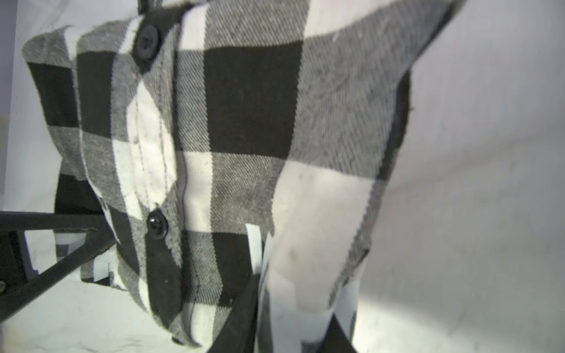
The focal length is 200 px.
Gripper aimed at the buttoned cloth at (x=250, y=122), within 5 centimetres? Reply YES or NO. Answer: NO
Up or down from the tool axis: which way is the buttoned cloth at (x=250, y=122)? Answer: Move the gripper up.
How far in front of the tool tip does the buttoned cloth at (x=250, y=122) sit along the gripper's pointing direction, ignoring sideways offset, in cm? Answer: The buttoned cloth at (x=250, y=122) is 1.2 centimetres ahead.
